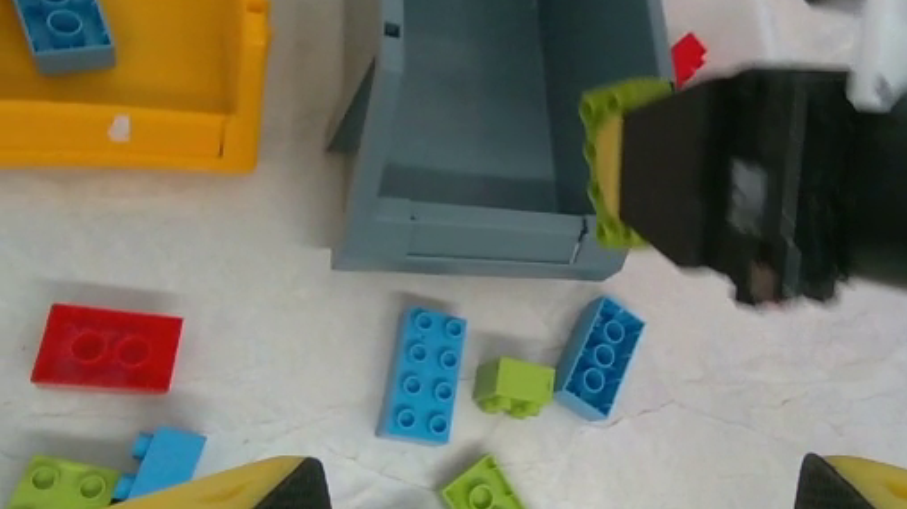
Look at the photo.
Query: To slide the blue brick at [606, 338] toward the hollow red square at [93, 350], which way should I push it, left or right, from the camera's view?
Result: left
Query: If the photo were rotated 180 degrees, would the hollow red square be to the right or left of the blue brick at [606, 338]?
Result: right
